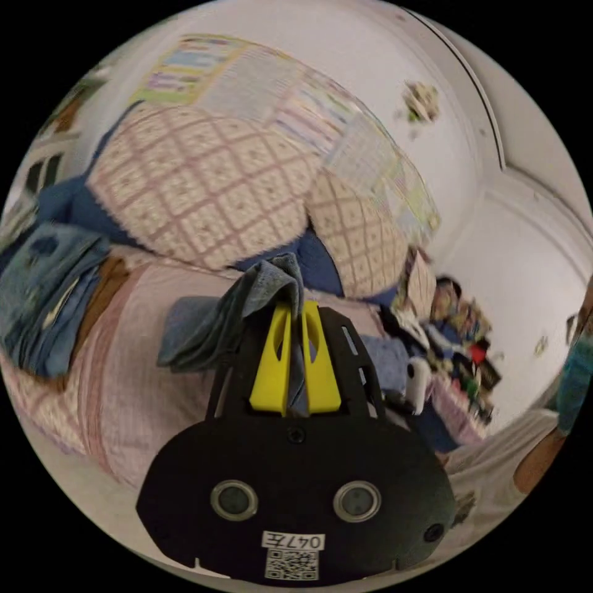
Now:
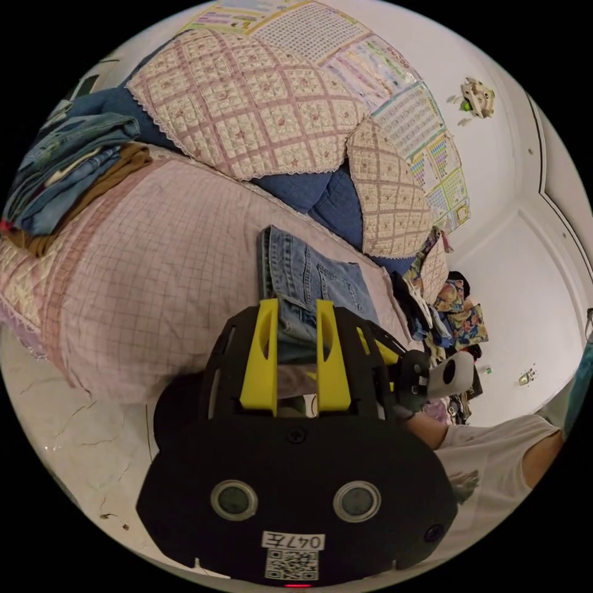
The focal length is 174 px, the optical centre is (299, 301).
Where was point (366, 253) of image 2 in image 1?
[349, 297]
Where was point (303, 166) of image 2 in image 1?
[270, 242]
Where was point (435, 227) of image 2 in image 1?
[410, 246]
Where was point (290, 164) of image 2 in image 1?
[257, 244]
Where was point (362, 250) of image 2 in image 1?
[345, 296]
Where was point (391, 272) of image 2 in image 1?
[378, 307]
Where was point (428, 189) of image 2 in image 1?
[395, 212]
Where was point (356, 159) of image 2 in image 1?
[319, 216]
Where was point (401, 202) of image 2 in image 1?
[371, 240]
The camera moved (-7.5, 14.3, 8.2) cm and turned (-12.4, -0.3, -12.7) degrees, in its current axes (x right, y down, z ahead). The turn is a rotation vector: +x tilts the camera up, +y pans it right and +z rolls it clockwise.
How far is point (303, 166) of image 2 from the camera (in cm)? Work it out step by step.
In image 1: (270, 242)
Lens distortion: too large to triangulate
Depth by eye ≈ 69.0 cm
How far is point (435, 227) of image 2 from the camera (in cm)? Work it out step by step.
In image 1: (410, 246)
Lens distortion: too large to triangulate
Depth by eye ≈ 147.1 cm
